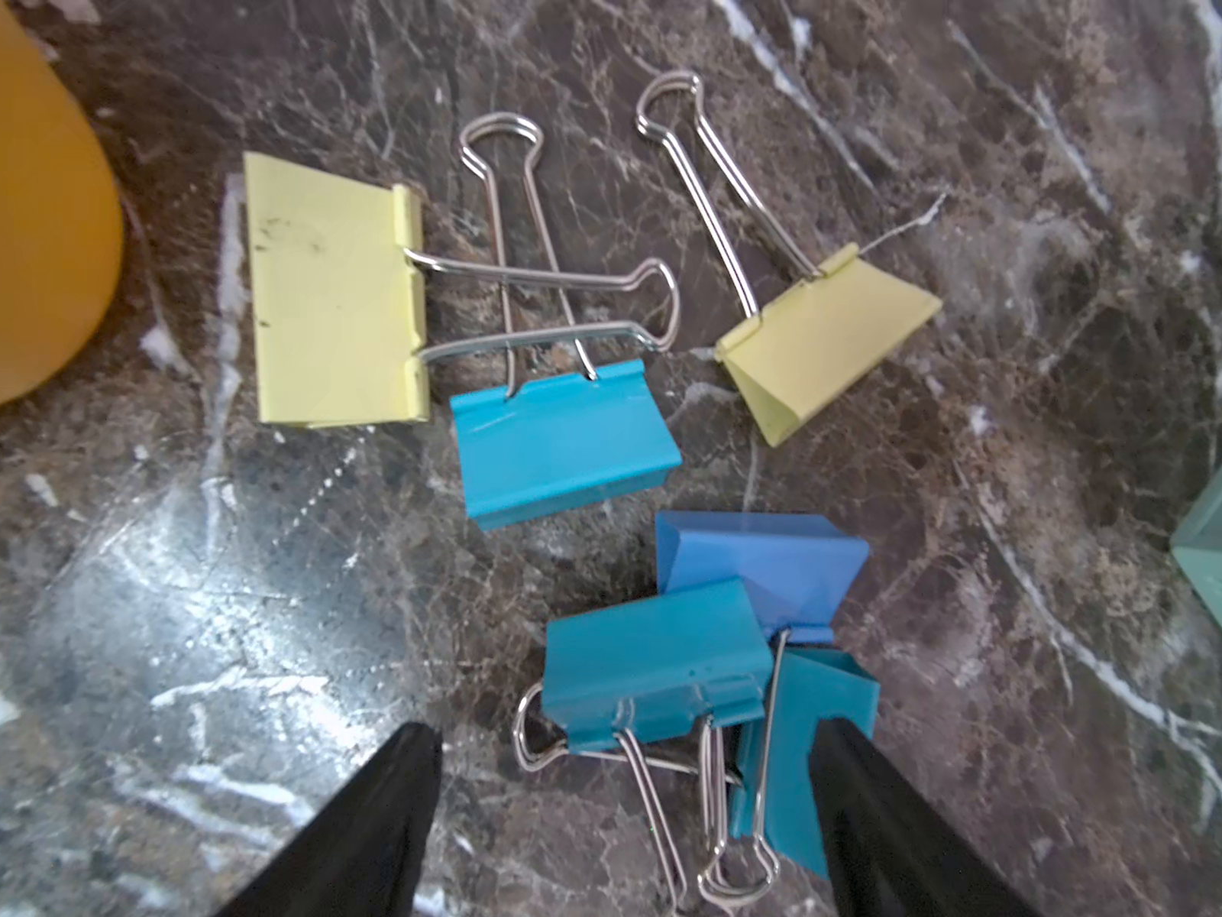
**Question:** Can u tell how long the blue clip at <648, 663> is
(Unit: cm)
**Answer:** ~5.0 cm

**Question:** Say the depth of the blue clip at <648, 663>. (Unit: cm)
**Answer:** ~11.4 cm

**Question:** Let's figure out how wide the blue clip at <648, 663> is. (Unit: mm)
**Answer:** ~33 mm

